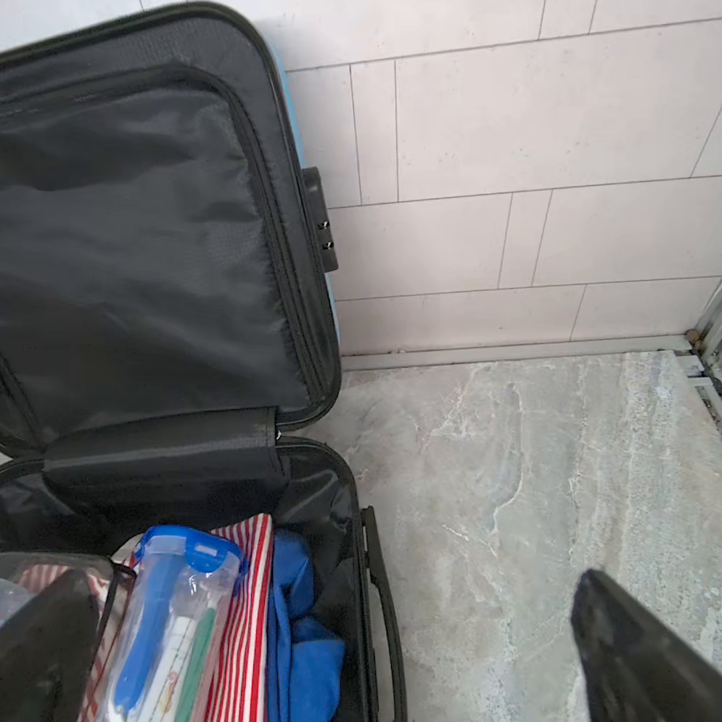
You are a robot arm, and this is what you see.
1. Would a line sliding down from the top of the photo reach the luggage at (83, 206) before the blue lid at (204, 548)? Return JSON.
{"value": "yes"}
2. Which way, left or right, should a helper shove the luggage at (83, 206), as seen by the camera, so the gap between it and the gripper shrinks? Return JSON.
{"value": "right"}
3. To place a caption next to the luggage at (83, 206) inside the gap between the luggage at (83, 206) and the gripper, should it sit to the left or right of the luggage at (83, 206)? Return JSON.
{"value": "right"}
4. After a vertical flip of this frame, where would the blue lid at (204, 548) appear: left or right? Return JSON.
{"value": "left"}
